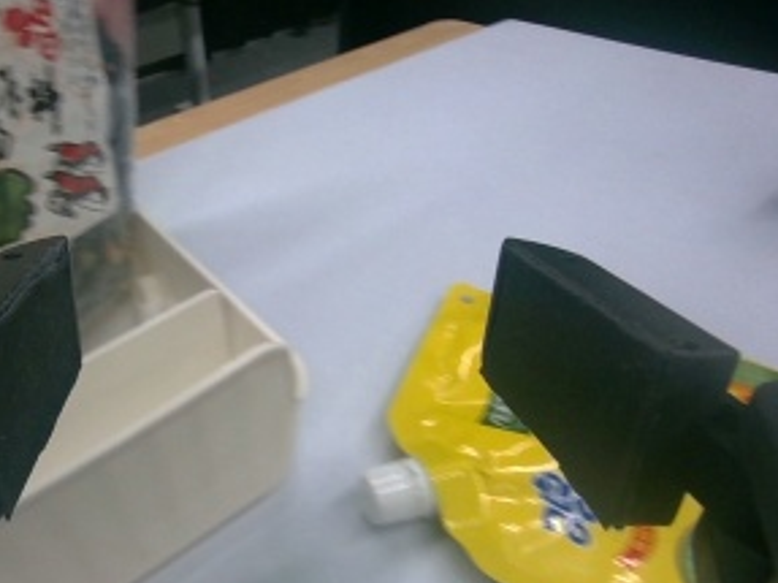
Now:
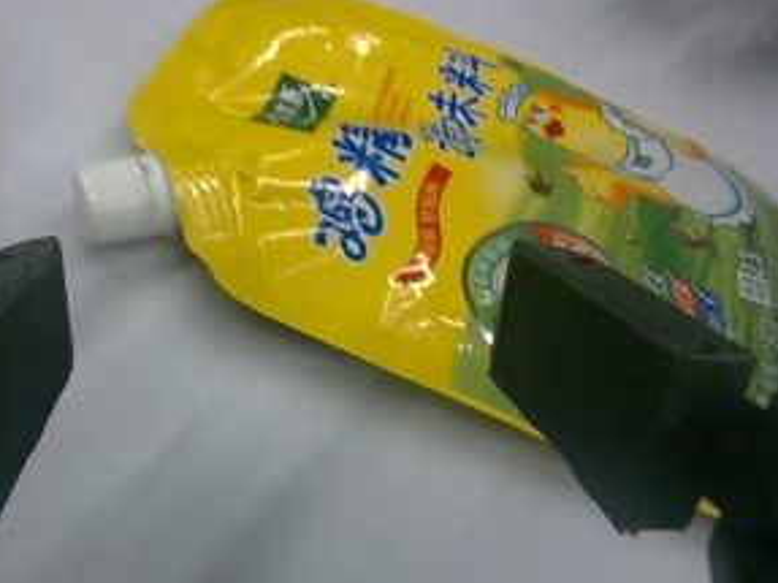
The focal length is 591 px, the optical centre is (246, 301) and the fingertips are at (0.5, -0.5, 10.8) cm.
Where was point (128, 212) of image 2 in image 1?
[402, 501]
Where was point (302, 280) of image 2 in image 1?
[538, 559]
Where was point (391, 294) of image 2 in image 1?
[617, 577]
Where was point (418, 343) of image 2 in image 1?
out of view
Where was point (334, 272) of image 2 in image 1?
[565, 554]
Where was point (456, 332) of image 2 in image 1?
out of view
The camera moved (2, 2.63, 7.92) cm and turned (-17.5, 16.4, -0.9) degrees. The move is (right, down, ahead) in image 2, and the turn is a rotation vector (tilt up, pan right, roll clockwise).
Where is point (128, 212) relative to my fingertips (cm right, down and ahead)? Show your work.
Same point in image 1: (402, 501)
Lens distortion: small
Corrected for the turn = (402, 501) rotated by (17.5, -16.4, 0.9) degrees = (223, 310)
Shift in y = 310 - 212 = 98 px
Pixels from centre = 310 - 301 = 9 px
Depth = (focal length * move down - pixels from centre * move ahead) / shift = (591 * 2.63 - 9 * 7.92) / 98 = (1554.33 - 71.28) / 98 = 1483.05 / 98 = 15.1 cm
Right of the camera = (x - centre x) * depth / focal length = (128 - 246) * 15.1 / 591 = -3.0 cm
Down from the camera = (y - centre y) * depth / focal length = (212 - 301) * 15.1 / 591 = -2.3 cm
Offset = (right, down, depth) - fingertips = (-3.0, -2.3, 15.1) - (0.5, -0.5, 10.8) = (-3.5, -1.8, 4.3) cm
Would closing now pinch that exact spot? no
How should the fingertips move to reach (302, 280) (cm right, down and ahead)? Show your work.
Same point in image 1: (538, 559)
Lens distortion: small
Corrected for the turn = (538, 559) rotated by (17.5, -16.4, 0.9) degrees = (333, 353)
Shift in y = 353 - 280 = 73 px
Pixels from centre = 353 - 301 = 52 px
Depth = (focal length * move down - pixels from centre * move ahead) / shift = (591 * 2.63 - 52 * 7.92) / 73 = (1554.33 - 411.84) / 73 = 1142.49 / 73 = 15.7 cm
Right of the camera = (x - centre x) * depth / focal length = (302 - 246) * 15.7 / 591 = 1.5 cm
Down from the camera = (y - centre y) * depth / focal length = (280 - 301) * 15.7 / 591 = -0.6 cm
Offset = (right, down, depth) - fingertips = (1.5, -0.6, 15.7) - (0.5, -0.5, 10.8) = (1.0, -0.1, 4.9) cm
Would closing now pinch that exact spot? no
